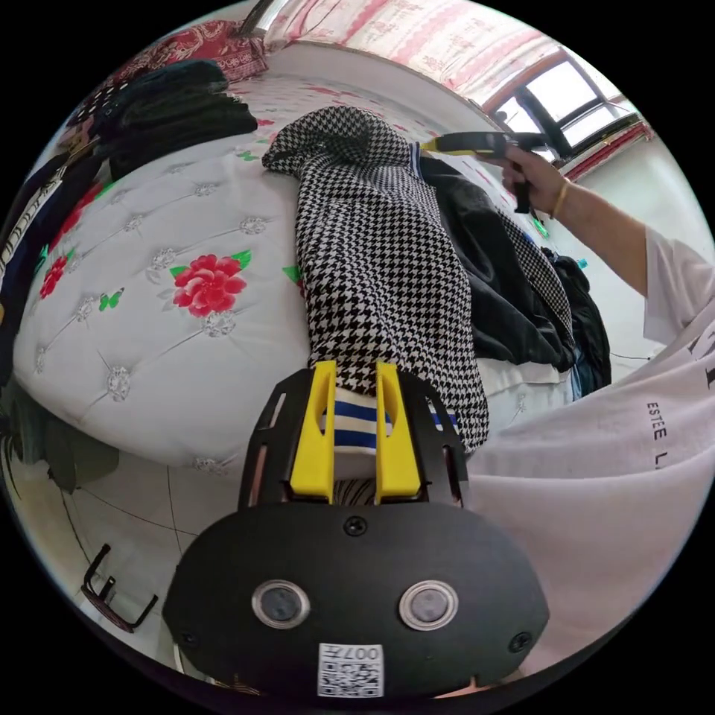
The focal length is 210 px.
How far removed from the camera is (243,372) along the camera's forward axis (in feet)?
0.564

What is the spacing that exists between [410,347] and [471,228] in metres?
0.371

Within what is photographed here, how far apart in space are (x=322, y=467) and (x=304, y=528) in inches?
0.93

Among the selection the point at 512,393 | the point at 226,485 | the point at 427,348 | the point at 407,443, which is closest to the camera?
the point at 407,443

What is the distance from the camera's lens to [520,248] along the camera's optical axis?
44.3cm

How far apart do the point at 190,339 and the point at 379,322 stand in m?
0.178

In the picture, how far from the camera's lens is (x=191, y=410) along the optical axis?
14.5 centimetres

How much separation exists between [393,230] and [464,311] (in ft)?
0.450

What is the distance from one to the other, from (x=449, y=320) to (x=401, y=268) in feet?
0.279

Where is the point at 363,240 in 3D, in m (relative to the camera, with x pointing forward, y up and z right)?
(0.233, 0.154, 0.002)

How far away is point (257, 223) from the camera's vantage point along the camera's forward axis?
0.700 feet

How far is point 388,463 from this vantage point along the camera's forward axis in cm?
7.0

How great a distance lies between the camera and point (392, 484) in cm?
6.3

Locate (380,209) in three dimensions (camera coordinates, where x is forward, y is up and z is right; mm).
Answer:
(238, 210, 26)

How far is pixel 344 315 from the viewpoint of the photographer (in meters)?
0.188

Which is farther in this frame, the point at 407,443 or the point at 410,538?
the point at 407,443

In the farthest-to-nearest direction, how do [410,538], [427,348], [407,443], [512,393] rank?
[512,393] → [427,348] → [407,443] → [410,538]

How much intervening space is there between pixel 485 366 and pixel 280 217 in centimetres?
36.7

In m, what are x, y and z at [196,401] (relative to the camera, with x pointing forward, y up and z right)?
(0.148, -0.032, -0.144)

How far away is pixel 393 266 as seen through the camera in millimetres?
234

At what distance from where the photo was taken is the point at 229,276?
7.31 inches

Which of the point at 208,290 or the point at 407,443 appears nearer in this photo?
the point at 407,443

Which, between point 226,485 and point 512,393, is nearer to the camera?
point 226,485
